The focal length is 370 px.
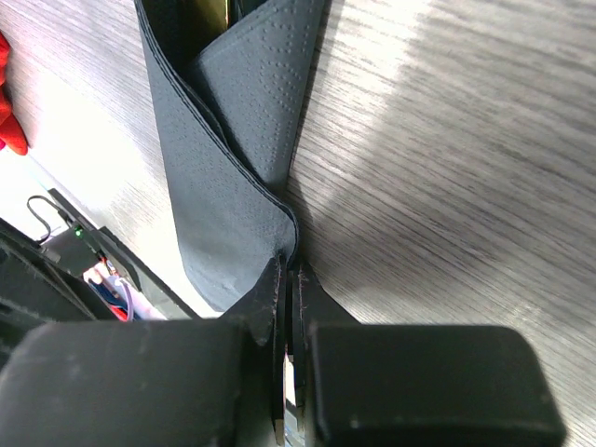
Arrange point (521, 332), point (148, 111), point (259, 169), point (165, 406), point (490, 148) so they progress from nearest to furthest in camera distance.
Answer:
point (165, 406), point (490, 148), point (521, 332), point (259, 169), point (148, 111)

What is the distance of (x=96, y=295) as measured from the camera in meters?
0.170

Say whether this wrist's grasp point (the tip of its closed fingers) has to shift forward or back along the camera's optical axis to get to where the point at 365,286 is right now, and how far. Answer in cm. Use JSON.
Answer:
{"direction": "back", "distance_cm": 2.1}

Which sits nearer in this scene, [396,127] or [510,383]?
[510,383]

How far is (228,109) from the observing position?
0.366ft

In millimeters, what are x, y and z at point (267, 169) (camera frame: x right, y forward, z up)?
(-10, 118, 18)

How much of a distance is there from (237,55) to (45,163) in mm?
471

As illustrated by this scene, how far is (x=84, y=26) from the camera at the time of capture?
0.504 feet

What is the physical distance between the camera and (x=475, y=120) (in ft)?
0.224

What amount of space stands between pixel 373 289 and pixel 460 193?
2.19 inches

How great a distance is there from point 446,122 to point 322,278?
0.087m

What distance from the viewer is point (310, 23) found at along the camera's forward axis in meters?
0.077

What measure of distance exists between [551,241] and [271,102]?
0.073m

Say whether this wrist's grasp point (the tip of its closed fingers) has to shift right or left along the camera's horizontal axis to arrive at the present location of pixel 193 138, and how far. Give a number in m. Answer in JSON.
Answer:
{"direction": "left", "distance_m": 0.035}

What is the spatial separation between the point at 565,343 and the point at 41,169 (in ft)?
1.967

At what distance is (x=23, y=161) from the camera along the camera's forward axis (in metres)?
0.587

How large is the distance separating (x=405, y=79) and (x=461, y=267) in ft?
0.162

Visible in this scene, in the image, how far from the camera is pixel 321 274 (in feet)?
0.474

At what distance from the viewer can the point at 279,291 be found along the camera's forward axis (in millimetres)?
105

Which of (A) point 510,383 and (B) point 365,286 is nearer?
(A) point 510,383

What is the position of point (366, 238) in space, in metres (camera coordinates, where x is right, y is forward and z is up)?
(0.021, 0.112, -0.005)

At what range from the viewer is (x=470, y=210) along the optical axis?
0.081 m

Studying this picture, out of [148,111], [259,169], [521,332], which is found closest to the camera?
[521,332]

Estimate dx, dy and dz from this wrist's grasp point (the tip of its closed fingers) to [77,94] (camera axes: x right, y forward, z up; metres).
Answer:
(-0.127, 0.062, 0.093)

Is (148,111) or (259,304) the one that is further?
(148,111)

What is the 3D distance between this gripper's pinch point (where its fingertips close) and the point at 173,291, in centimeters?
27.6

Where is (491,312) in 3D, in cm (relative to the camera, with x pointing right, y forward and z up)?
(5.0, 9.5, -2.3)
